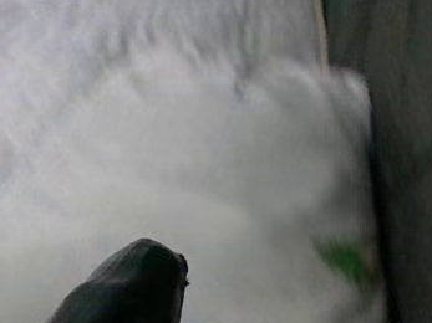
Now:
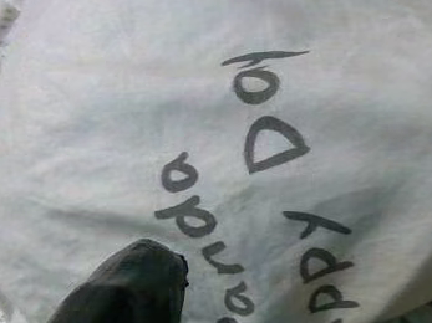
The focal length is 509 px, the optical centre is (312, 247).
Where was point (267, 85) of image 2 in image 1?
out of view
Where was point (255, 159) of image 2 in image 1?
out of view
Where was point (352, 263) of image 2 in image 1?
out of view
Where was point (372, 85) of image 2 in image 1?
out of view
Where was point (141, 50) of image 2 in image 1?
out of view
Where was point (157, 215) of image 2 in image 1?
out of view
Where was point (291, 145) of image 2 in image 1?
out of view
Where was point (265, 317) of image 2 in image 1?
out of view
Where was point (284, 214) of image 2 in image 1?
out of view
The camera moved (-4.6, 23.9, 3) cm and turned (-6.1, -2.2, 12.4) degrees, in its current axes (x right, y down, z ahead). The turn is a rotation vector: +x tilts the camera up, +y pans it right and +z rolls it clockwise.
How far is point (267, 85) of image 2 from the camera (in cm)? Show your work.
Same point in image 1: out of view, so can't triangulate
Depth ≈ 18.7 cm
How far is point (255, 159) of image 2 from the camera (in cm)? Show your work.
Same point in image 1: out of view, so can't triangulate
Depth ≈ 18.7 cm
